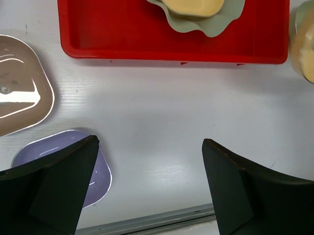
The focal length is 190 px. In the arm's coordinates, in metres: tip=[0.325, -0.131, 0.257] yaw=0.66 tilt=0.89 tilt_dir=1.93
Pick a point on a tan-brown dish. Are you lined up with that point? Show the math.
Tan-brown dish: pixel (19, 93)
Where the gripper would land if it went straight down: (112, 121)
Error right in the image ≈ -0.153 m
Error up in the image ≈ 0.049 m
Image right, in the arm's axes = (cos(yaw), sin(yaw)) = (cos(0.66), sin(0.66)) = (0.790, 0.613)
Image up, in the arm's axes = (-sin(yaw), cos(yaw)) = (-0.613, 0.790)
Move = error right × image right + error up × image up = -0.153 × (0.790, 0.613) + 0.049 × (-0.613, 0.790) = (-0.151, -0.055) m
Target = tip + move = (0.325, -0.131) + (-0.151, -0.055) = (0.174, -0.186) m
Length of the move = √((-0.151)² + (-0.055)²) = 0.161 m
Lined up (within 0.02 m)? 0.161 ≥ 0.02, so no
